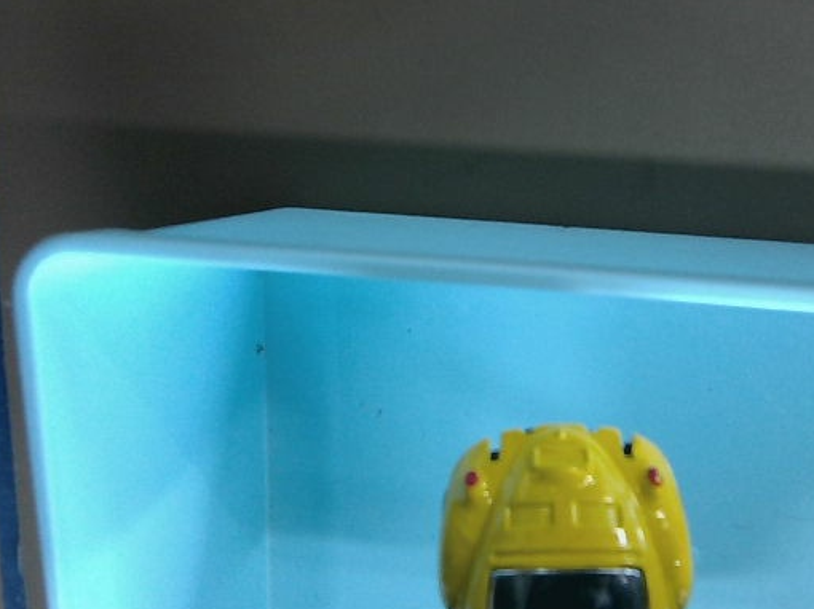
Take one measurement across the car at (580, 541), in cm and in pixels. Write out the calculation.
Real size ~ 4.6 cm
Endpoints: (441, 541), (690, 541)
Size in the image = 690 - 441 = 249 px
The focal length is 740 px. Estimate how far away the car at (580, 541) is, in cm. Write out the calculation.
Depth = focal length * real size / size in the image = 740 * 4.6 / 249 = 13.7 cm
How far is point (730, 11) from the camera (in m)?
0.229
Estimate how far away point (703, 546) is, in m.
0.267
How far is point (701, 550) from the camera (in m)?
0.267
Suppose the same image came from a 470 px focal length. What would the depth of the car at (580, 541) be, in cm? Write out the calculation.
Depth = focal length * real size / size in the image = 470 * 4.6 / 249 = 8.7 cm
